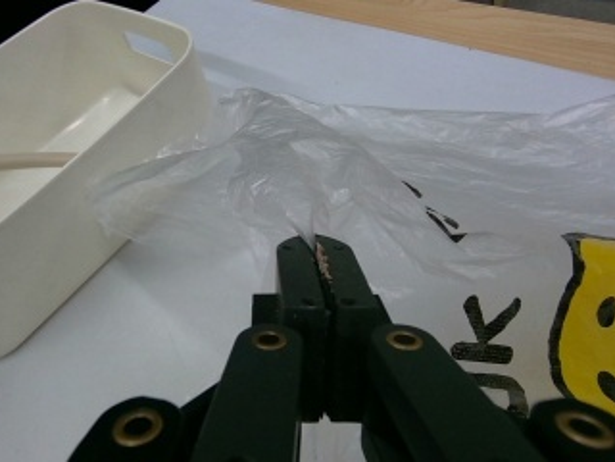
the spot at pixel 235,35 depth (from camera) ... 447 mm
sensor-to-spot at pixel 302,20 distance ... 439 mm
lens-to-spot at pixel 91,70 distance ... 403 mm
lens-to-spot at pixel 58,143 distance ... 399 mm
